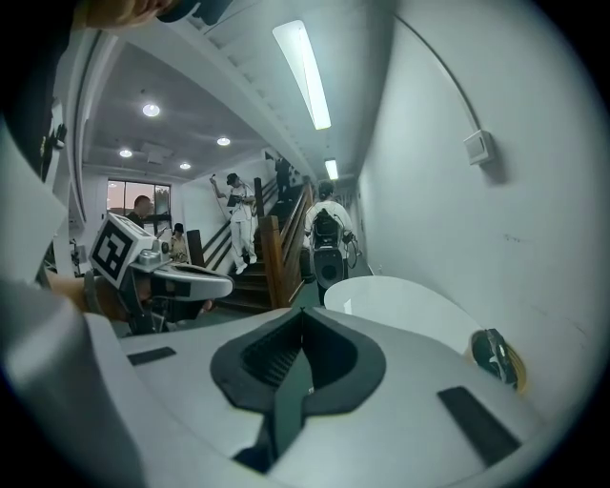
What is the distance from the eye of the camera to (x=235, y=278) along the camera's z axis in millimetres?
2116

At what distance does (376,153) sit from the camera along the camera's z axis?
1.50 m

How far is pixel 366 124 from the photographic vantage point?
156.6cm

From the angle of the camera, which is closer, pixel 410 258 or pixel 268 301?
pixel 410 258

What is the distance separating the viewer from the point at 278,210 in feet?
11.32

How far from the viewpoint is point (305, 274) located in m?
2.60

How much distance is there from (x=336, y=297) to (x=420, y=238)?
653mm

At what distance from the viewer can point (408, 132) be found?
672mm

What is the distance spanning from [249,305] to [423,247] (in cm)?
195.6

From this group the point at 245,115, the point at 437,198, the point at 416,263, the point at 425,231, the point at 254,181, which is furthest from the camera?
the point at 254,181

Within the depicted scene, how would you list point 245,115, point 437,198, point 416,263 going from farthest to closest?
point 245,115, point 416,263, point 437,198

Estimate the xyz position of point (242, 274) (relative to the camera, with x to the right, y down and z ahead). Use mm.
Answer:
(-968, 548, 2075)

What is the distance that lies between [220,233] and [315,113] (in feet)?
7.29

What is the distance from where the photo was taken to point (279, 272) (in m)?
1.48

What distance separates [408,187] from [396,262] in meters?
0.73

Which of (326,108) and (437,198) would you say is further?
(326,108)

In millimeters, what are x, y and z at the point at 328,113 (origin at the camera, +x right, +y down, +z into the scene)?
(229, -1256, 1160)

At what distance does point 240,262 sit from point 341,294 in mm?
1972

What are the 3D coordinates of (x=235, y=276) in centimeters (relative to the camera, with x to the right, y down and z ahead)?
(-110.8, 59.8, 212.1)

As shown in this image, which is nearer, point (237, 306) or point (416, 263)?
point (416, 263)

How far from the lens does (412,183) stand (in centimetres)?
79.9

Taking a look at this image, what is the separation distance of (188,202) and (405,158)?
2.83m

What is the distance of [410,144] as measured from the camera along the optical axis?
69.4 cm
